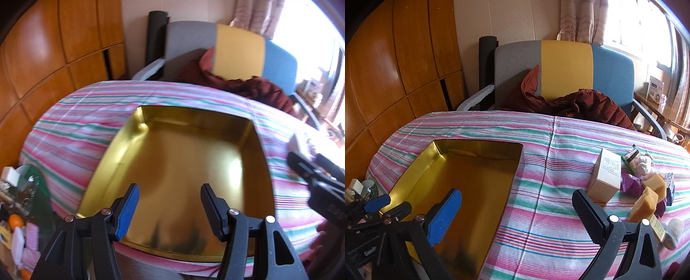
Q: Can you tell if the gold metal tray at (116, 155) is more than 6.2 inches away from the camera?
A. Yes
B. No
A: A
Q: What distance separates the surface at (227, 129) from the camera?
A. 8.4 inches
B. 12.1 inches
A: B
Q: How far into the scene is the surface at (210, 71), counting from the camera?
A. 32.9 inches
B. 22.5 inches
C. 15.4 inches
D. 48.1 inches
A: A
Q: How far apart are the surface at (275, 182) and the gold metal tray at (116, 155) in real space, point to point?
A. 29.2 inches
B. 10.0 inches
C. 14.3 inches
D. 20.4 inches
A: C
Q: How do the surface at (126, 101) and the surface at (193, 226) compare, which is closer to the camera?
A. the surface at (126, 101)
B. the surface at (193, 226)
A: B
